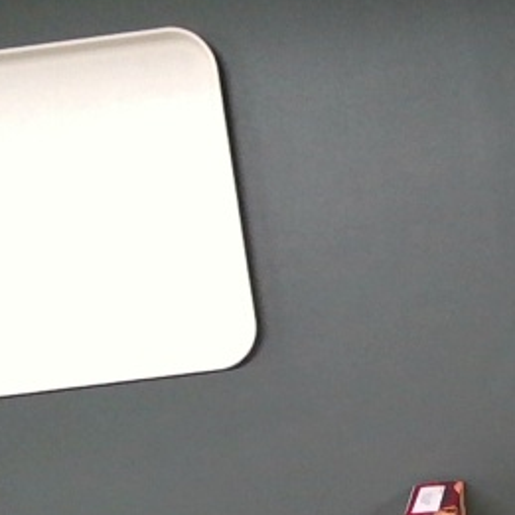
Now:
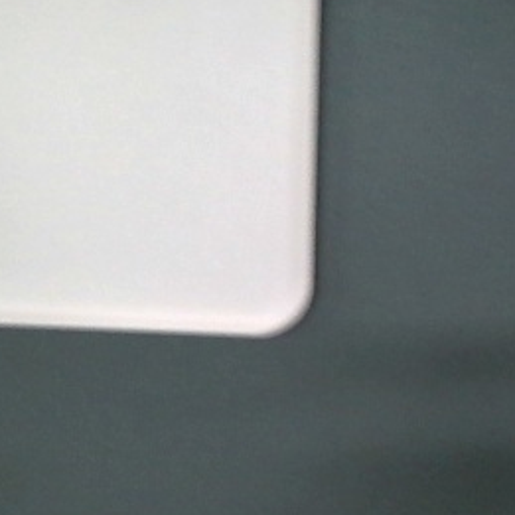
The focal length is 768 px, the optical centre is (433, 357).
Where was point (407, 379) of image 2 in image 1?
[341, 383]
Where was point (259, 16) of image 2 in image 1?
[191, 139]
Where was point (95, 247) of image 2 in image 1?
[103, 321]
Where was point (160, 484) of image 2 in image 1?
[172, 493]
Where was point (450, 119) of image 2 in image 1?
[337, 183]
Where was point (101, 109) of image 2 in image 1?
[94, 223]
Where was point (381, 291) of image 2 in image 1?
[309, 318]
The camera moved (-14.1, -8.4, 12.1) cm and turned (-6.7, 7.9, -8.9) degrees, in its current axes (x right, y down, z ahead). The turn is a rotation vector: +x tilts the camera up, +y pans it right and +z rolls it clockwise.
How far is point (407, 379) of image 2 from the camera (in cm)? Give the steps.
Same point in image 1: (341, 383)
Lens distortion: small
Without the rotation = (341, 383) rotated by (6.7, -7.9, 8.9) degrees = (235, 269)
Disparity in x = 235 - 407 = -172 px
Pixels from centre = 235 - 433 = -198 px
Depth = (focal length × move right - pixels from centre × move ahead) / disparity = (768 × (-14.1) - (-198) × 12.1) / (-172) = (-10828.8 - (-2395.8)) / (-172) = -8433 / (-172) = 49.0 cm
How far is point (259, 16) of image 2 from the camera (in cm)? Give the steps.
Same point in image 1: (191, 139)
Lens distortion: small
Without the rotation = (191, 139) rotated by (6.7, -7.9, 8.9) degrees = (103, -24)
Disparity in x = 103 - 259 = -156 px
Pixels from centre = 103 - 433 = -330 px
Depth = (focal length × move right - pixels from centre × move ahead) / disparity = (768 × (-14.1) - (-330) × 12.1) / (-156) = (-10828.8 - (-3993)) / (-156) = -6835.8 / (-156) = 43.8 cm
